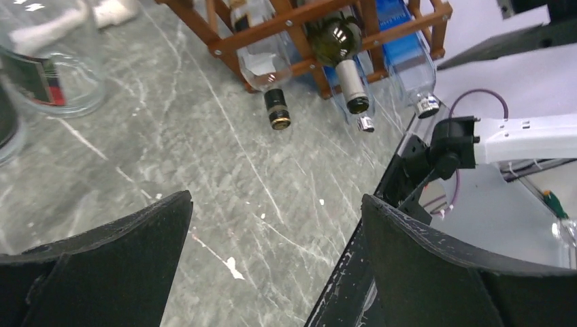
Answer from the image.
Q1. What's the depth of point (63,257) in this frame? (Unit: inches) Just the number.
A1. 2.6

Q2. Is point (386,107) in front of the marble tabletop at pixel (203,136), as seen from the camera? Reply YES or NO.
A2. NO

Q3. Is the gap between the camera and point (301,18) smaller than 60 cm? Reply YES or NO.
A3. YES

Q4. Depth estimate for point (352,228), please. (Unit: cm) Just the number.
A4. 48.4

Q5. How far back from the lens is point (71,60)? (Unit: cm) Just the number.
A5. 30.5

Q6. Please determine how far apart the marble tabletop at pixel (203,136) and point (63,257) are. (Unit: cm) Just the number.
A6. 38.1

